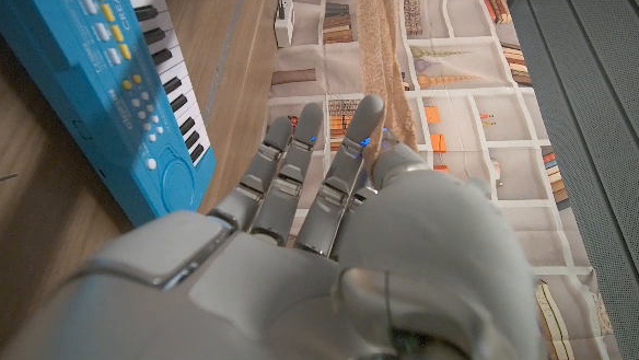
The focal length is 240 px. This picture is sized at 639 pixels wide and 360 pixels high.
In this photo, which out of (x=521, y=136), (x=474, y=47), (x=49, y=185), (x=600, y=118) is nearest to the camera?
(x=49, y=185)

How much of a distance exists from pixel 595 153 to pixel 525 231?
3.645ft

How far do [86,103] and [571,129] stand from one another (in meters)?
1.99

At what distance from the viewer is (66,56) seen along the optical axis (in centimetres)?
17.3

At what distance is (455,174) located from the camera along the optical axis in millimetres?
667

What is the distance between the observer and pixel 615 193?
1110 mm

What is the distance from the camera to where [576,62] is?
4.468 feet

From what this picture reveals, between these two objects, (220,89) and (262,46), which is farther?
(262,46)

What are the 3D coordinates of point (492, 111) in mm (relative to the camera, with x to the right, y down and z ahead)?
(535, -195, 743)

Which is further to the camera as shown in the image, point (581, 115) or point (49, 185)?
point (581, 115)

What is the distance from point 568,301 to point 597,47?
144.8 centimetres

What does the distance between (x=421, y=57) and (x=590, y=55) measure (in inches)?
47.99

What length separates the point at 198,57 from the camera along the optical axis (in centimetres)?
41.2

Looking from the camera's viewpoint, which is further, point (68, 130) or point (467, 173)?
point (467, 173)

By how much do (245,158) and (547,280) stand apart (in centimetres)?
79.0

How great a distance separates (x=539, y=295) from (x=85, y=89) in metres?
0.84

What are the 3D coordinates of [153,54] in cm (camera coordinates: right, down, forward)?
(-17.4, -12.2, 26.9)

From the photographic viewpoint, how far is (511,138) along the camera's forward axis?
70.4 centimetres

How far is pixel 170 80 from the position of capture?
0.965 feet

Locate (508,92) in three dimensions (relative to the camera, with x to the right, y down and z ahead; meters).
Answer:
(0.599, -0.255, 0.765)

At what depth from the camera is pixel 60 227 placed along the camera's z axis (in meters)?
0.21

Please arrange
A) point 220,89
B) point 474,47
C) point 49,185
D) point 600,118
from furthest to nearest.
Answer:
point 600,118, point 474,47, point 220,89, point 49,185

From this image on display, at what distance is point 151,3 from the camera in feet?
0.88
